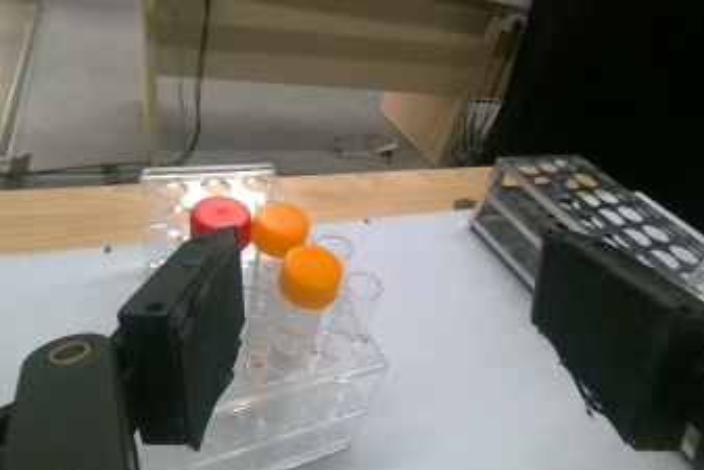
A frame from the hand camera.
I want to know how far the orange cap at pixel 310,276 is from the camera.
1: 3 in 2: 2 in 3: 11 in 4: 6 in

4: 6 in

